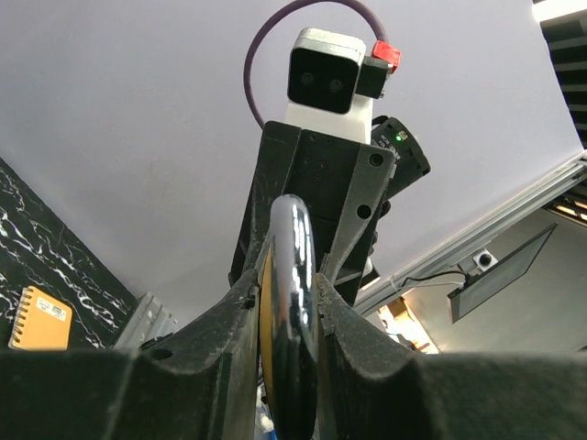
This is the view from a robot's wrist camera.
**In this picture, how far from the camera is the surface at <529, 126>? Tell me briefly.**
The z-distance from the camera to the surface at <529, 126> is 79.7 centimetres.

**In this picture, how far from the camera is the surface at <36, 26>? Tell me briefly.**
The z-distance from the camera to the surface at <36, 26> is 68.1 centimetres.

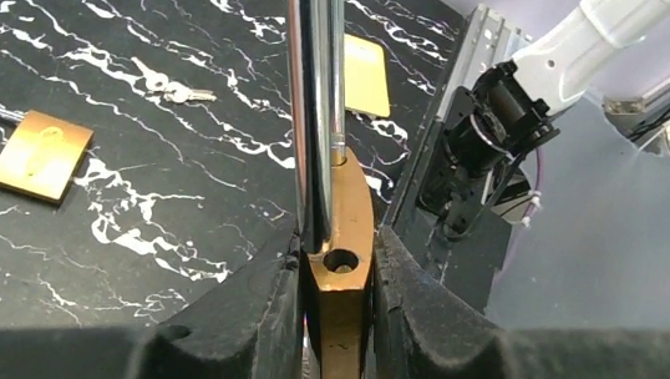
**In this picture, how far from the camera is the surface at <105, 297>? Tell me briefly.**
The z-distance from the camera to the surface at <105, 297> is 40.1 centimetres.

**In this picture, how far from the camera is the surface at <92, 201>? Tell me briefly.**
The z-distance from the camera to the surface at <92, 201> is 42.8 centimetres.

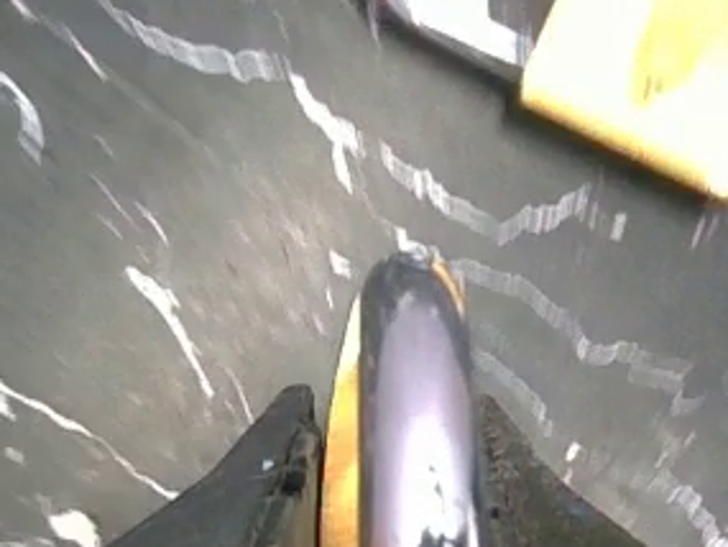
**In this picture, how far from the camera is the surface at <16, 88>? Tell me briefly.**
The z-distance from the camera to the surface at <16, 88> is 21.6 centimetres.

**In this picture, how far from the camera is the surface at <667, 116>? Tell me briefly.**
The z-distance from the camera to the surface at <667, 116> is 21.9 centimetres.

